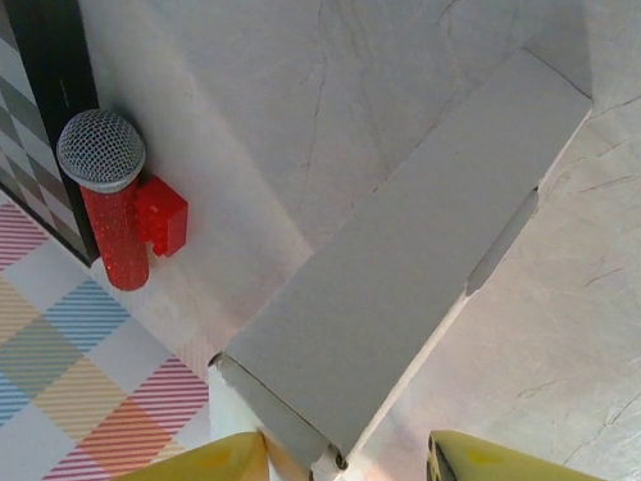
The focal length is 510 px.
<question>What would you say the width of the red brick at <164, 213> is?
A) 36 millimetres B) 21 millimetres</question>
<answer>A) 36 millimetres</answer>
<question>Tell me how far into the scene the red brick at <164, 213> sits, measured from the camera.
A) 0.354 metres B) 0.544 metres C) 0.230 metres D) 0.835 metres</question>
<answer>A) 0.354 metres</answer>
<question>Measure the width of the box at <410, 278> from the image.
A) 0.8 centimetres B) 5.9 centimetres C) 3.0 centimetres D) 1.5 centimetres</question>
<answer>C) 3.0 centimetres</answer>
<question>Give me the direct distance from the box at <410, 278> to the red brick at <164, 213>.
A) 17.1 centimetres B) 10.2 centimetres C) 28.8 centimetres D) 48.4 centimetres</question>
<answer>C) 28.8 centimetres</answer>
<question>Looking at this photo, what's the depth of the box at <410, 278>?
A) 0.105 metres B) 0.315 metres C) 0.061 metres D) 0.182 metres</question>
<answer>A) 0.105 metres</answer>
